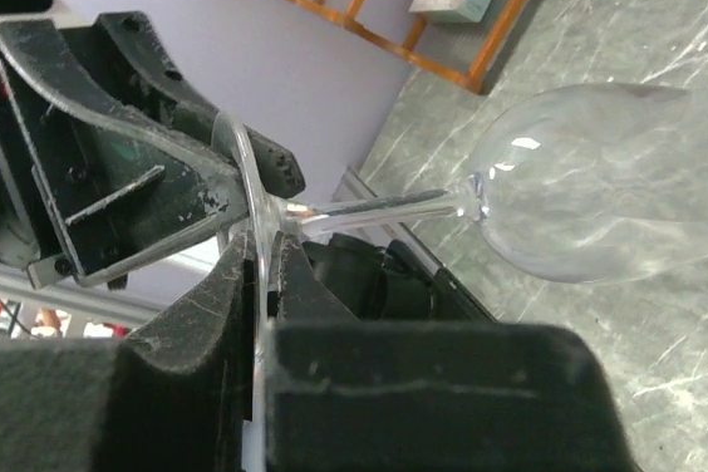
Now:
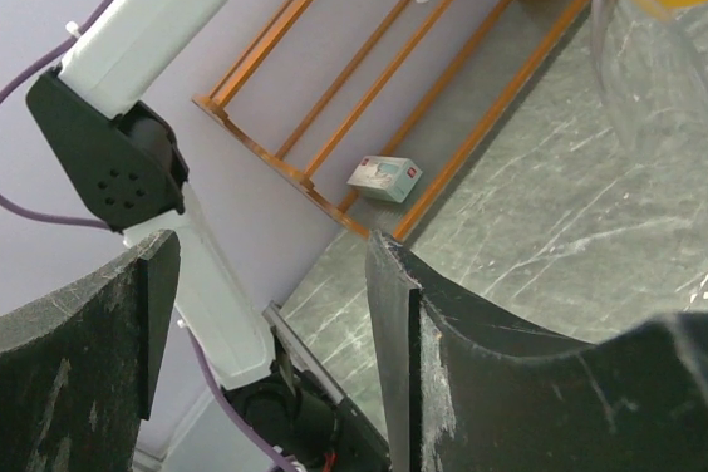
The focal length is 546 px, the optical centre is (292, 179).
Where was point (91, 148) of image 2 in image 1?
moved
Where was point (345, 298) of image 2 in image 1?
[428, 150]
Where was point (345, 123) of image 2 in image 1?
out of view
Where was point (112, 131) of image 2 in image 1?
moved
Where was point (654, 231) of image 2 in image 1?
out of view
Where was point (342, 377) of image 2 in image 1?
[435, 244]
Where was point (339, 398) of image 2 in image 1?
[434, 269]
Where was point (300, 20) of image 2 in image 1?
out of view
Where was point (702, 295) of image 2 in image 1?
out of view
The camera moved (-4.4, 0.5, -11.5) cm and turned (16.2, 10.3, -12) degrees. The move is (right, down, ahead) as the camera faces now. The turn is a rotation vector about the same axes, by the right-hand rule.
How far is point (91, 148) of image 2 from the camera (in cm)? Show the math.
Same point in image 1: it moved, so can't triangulate
Estimated depth ≈ 38.4 cm
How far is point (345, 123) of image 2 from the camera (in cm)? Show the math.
Same point in image 1: out of view, so can't triangulate
Estimated depth ≈ 68.6 cm
